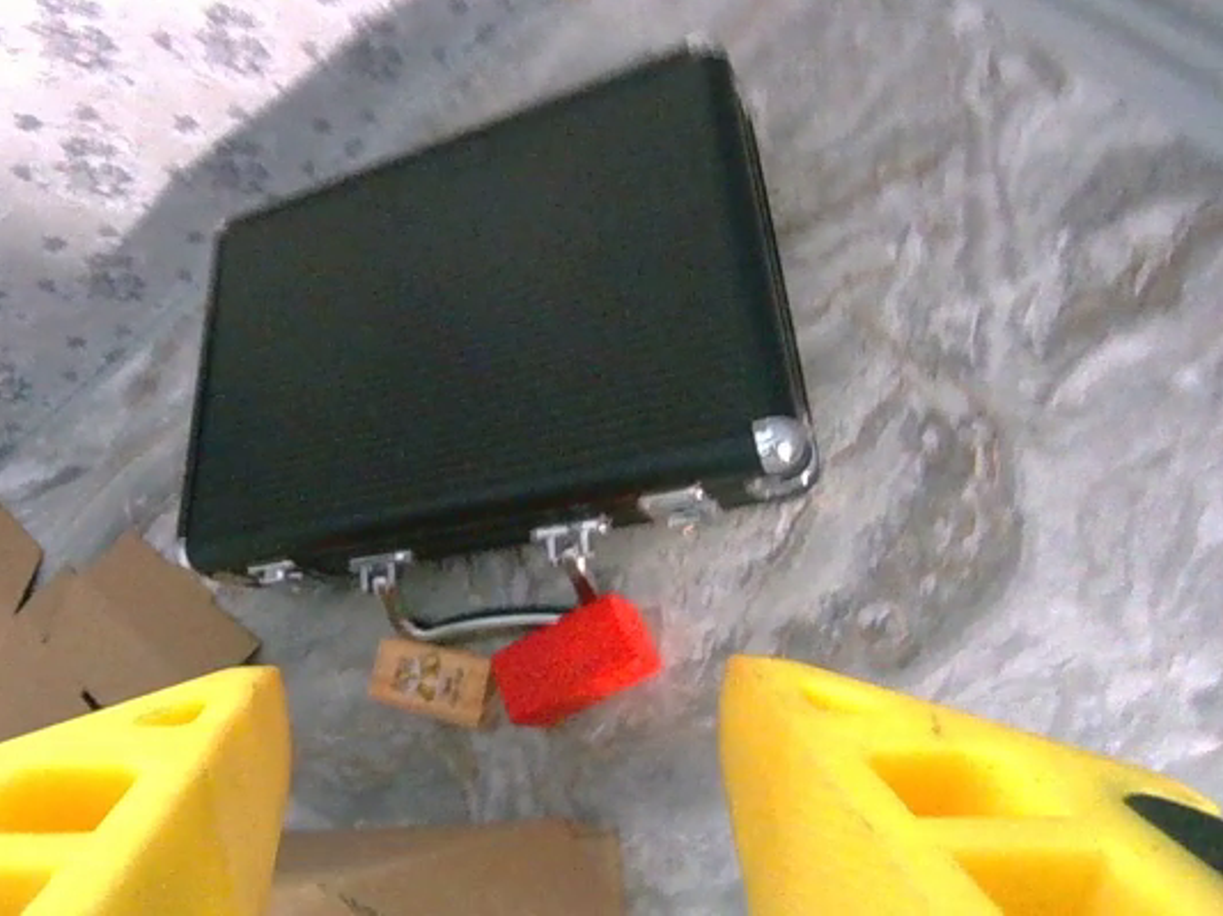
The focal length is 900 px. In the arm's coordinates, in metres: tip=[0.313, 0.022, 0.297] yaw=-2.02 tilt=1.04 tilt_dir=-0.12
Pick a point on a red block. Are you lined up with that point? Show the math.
Red block: at (586, 657)
Spot straight below the gripper: (901, 805)
Offset right in the picture: about -0.100 m
Offset up in the picture: about 0.056 m
Picture right, in the arm's axes = (cos(yaw), sin(yaw)) = (cos(-2.02), sin(-2.02)) = (-0.434, -0.901)
Picture up, in the arm's axes = (-sin(yaw), cos(yaw)) = (0.901, -0.434)
Move = offset right * picture right + offset up * picture up = -0.100 * (-0.434, -0.901) + 0.056 * (0.901, -0.434) = (0.094, 0.066) m
New position = tip + move = (0.313, 0.022) + (0.094, 0.066) = (0.407, 0.088) m
Distance to move = sqrt(0.094^2 + 0.066^2) = 0.115 m
Lined up (within 0.02 m)? 0.115 >= 0.02, so no
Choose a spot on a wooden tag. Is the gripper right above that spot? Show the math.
Wooden tag: at (416, 676)
Spot straight below the gripper: (901, 805)
Offset right in the picture: about -0.189 m
Offset up in the picture: about 0.061 m
Picture right, in the arm's axes = (cos(yaw), sin(yaw)) = (cos(-2.02), sin(-2.02)) = (-0.434, -0.901)
Picture up, in the arm's axes = (-sin(yaw), cos(yaw)) = (0.901, -0.434)
Move = offset right * picture right + offset up * picture up = -0.189 * (-0.434, -0.901) + 0.061 * (0.901, -0.434) = (0.137, 0.144) m
New position = tip + move = (0.313, 0.022) + (0.137, 0.144) = (0.450, 0.166) m
Distance to move = sqrt(0.137^2 + 0.144^2) = 0.199 m
Lined up (within 0.02 m)? 0.199 >= 0.02, so no
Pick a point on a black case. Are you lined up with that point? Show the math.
Black case: at (515, 331)
Spot straight below the gripper: (901, 805)
Offset right in the picture: about -0.105 m
Offset up in the picture: about 0.186 m
Picture right, in the arm's axes = (cos(yaw), sin(yaw)) = (cos(-2.02), sin(-2.02)) = (-0.434, -0.901)
Picture up, in the arm's axes = (-sin(yaw), cos(yaw)) = (0.901, -0.434)
Move = offset right * picture right + offset up * picture up = -0.105 * (-0.434, -0.901) + 0.186 * (0.901, -0.434) = (0.213, 0.014) m
New position = tip + move = (0.313, 0.022) + (0.213, 0.014) = (0.526, 0.036) m
Distance to move = sqrt(0.213^2 + 0.014^2) = 0.213 m
Lined up (within 0.02 m)? 0.213 >= 0.02, so no
